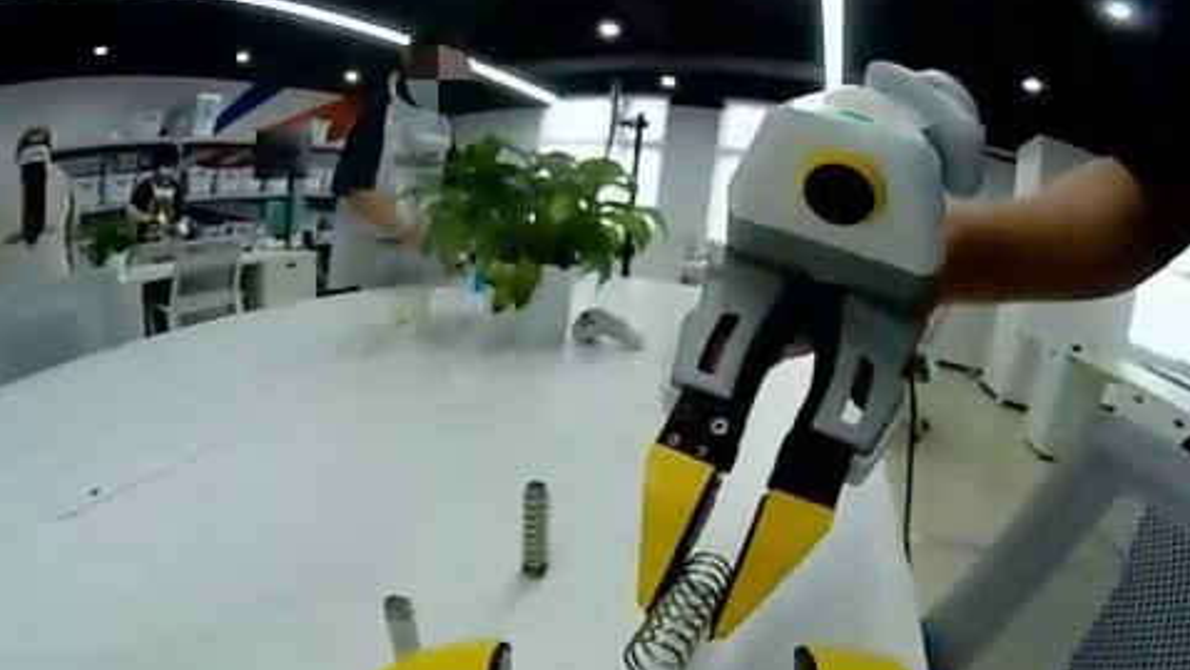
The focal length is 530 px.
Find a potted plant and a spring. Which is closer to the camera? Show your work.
Potted plant: at (529, 220), depth ≈ 71.7 cm
Spring: at (660, 631), depth ≈ 13.8 cm
Depths: 13.8 < 71.7
Answer: spring
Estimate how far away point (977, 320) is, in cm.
458.9
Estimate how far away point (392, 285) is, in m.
1.292
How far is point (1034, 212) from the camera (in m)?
0.240
